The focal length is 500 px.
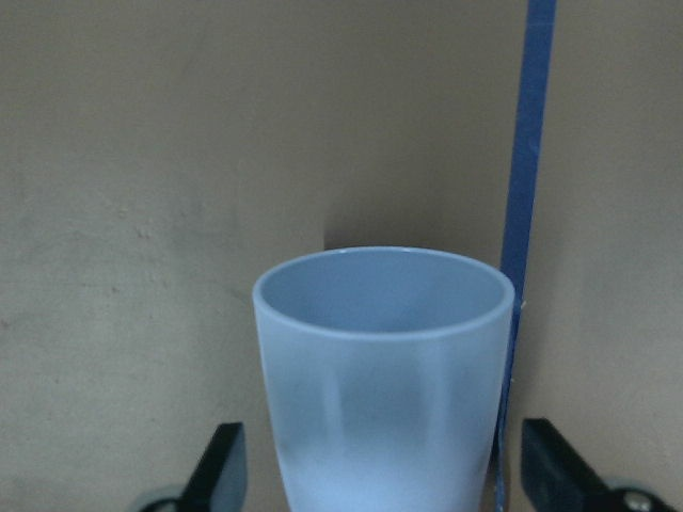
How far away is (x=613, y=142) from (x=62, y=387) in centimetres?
23.8

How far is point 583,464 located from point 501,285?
68 millimetres

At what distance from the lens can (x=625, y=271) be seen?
0.191 metres

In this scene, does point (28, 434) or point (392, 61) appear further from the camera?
point (28, 434)

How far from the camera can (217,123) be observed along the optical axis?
184 millimetres

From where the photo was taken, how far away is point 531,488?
14.0 centimetres

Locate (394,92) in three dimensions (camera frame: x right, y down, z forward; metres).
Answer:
(0.019, -0.060, 0.181)

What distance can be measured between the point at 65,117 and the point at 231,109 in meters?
0.063

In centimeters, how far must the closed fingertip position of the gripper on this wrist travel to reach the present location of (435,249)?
7.2

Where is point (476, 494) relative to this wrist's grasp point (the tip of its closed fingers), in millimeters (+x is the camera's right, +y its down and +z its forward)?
(35, 25, 12)

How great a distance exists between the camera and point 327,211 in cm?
18.9

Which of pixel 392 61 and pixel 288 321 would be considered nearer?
pixel 288 321

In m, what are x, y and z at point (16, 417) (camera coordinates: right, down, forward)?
(-0.138, 0.068, 0.209)

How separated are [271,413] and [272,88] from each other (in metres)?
0.115

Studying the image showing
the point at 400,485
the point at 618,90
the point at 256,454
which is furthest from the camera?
the point at 256,454

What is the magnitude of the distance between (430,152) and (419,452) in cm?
10.6

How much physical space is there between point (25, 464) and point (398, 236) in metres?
0.188

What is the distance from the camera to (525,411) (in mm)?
202

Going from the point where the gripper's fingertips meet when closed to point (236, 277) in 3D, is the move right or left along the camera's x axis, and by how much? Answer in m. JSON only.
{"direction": "left", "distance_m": 0.054}

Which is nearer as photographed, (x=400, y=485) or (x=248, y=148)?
(x=400, y=485)

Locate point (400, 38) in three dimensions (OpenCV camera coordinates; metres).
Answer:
(0.021, -0.078, 0.177)

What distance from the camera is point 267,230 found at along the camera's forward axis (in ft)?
0.628

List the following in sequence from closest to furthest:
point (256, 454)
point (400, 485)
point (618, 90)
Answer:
1. point (400, 485)
2. point (618, 90)
3. point (256, 454)

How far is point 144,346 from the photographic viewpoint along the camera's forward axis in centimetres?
20.2

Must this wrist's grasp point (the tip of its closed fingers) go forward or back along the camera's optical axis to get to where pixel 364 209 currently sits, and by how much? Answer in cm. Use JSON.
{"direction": "forward", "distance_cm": 2.8}

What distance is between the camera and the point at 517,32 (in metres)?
0.176

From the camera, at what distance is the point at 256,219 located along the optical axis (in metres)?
0.191
